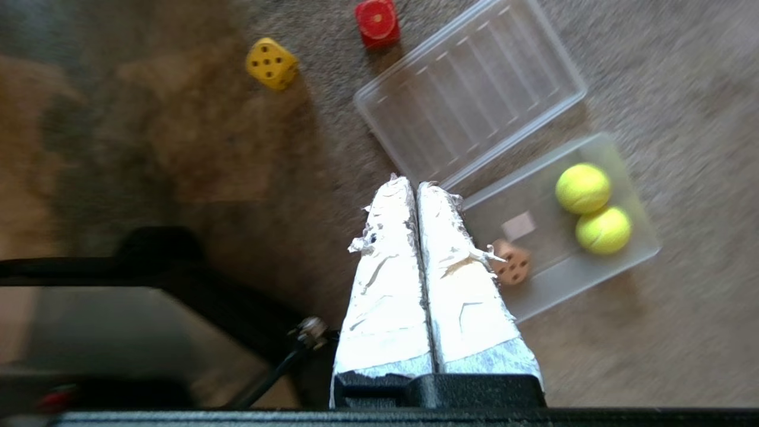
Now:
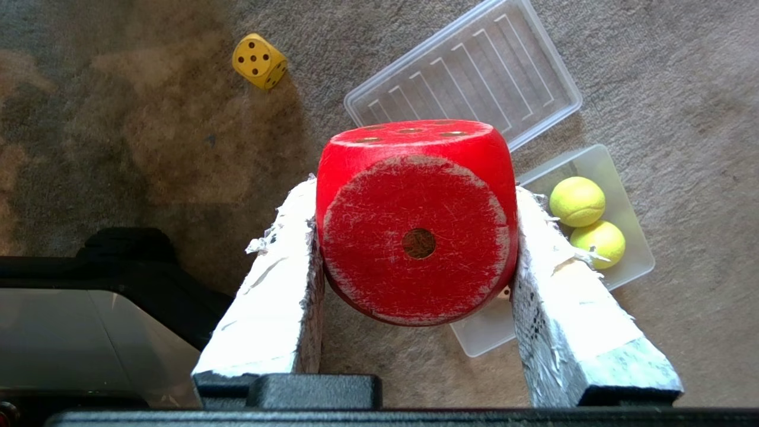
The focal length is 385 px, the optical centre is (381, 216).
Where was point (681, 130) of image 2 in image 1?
[687, 114]
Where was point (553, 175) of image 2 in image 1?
[559, 164]
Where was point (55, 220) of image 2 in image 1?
[90, 220]
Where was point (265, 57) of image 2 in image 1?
[278, 60]
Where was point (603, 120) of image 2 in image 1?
[608, 108]
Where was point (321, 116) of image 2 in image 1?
[333, 113]
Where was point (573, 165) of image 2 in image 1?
[579, 153]
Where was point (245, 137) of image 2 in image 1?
[262, 136]
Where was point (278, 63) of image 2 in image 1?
[291, 65]
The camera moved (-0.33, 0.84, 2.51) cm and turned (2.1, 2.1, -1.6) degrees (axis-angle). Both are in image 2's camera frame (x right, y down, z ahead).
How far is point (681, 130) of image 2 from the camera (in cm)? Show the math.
In image 1: (687, 114)
Lens distortion: small
Without the rotation = (687, 114) rotated by (-2.1, -2.1, 1.6) degrees = (665, 140)
Shift in x = 665 − 681 = -16 px
Pixels from centre = 665 − 381 = 284 px
Depth = (focal length × move right − pixels from centre × move ahead) ÷ shift = (385 × (-0.33) − 284 × 2.51) ÷ (-16) = (-127.05 − 712.84) ÷ (-16) = -839.89 ÷ (-16) = 52.5 cm
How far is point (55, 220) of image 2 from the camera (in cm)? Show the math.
In image 1: (90, 220)
Lens distortion: small
Without the rotation = (90, 220) rotated by (-2.1, -2.1, 1.6) degrees = (67, 226)
Shift in x = 67 − 55 = 12 px
Pixels from centre = 67 − 381 = -314 px
Depth = (focal length × move right − pixels from centre × move ahead) ÷ shift = (385 × (-0.33) − (-314) × 2.51) ÷ 12 = (-127.05 − (-788.14)) ÷ 12 = 661.09 ÷ 12 = 55.1 cm
